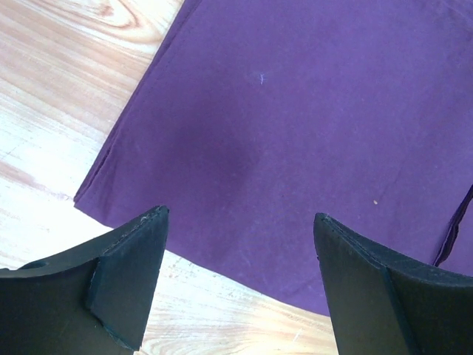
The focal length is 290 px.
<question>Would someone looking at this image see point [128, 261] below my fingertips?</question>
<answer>Yes.</answer>
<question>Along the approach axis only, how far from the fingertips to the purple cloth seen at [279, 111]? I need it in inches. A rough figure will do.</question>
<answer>About 4 in.</answer>
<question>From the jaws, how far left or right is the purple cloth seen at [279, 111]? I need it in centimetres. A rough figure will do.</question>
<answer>Probably 3 cm to the right.</answer>
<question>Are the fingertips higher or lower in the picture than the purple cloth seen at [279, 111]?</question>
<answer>In the picture, the fingertips appear lower than the purple cloth seen at [279, 111].</answer>
